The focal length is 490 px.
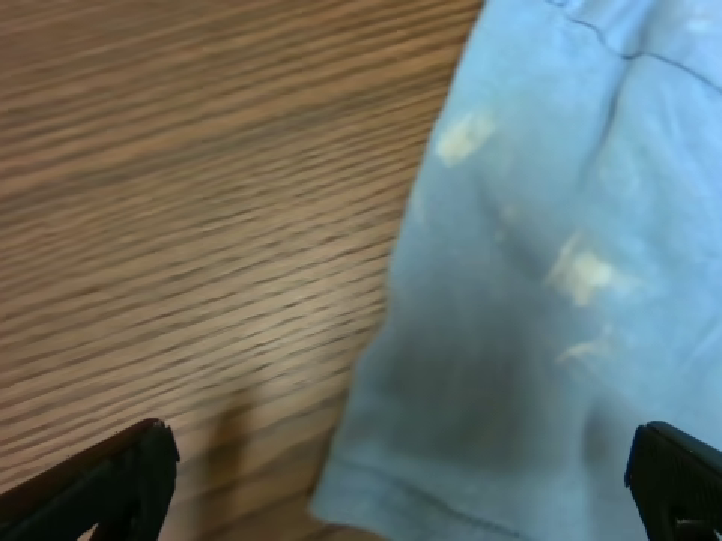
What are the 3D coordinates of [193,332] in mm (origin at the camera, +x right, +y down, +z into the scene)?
(-48, 18, 145)

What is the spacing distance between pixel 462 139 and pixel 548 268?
47 millimetres

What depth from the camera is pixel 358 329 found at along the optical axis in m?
0.14

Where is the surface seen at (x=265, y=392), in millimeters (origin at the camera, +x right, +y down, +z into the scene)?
(-27, 35, 142)

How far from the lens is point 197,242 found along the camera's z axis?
148mm

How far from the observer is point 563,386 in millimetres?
131

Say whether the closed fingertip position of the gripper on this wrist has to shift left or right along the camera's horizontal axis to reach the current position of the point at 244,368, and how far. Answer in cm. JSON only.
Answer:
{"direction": "left", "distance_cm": 4.1}

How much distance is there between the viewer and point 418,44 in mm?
157

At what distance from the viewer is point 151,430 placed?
0.09 metres

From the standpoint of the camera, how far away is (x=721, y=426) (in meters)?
0.13

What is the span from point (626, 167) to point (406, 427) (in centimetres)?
10.0

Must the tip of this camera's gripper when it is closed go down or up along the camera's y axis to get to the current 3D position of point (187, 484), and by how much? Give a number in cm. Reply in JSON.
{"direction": "down", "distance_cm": 2.5}

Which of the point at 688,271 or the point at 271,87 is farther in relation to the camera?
the point at 271,87

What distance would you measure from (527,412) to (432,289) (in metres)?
0.04

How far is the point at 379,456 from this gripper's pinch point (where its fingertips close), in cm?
4.6

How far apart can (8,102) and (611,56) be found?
0.615 feet

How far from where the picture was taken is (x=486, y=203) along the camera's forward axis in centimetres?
14.3

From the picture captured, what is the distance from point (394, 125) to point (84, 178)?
3.73 inches

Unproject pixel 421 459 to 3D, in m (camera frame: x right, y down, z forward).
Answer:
(0.017, 0.053, 0.136)

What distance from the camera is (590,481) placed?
12.7 cm

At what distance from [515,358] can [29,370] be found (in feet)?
0.45

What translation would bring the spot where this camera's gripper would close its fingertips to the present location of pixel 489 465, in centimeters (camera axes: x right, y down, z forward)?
(2.8, 1.9, 3.7)

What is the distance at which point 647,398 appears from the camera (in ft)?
0.42
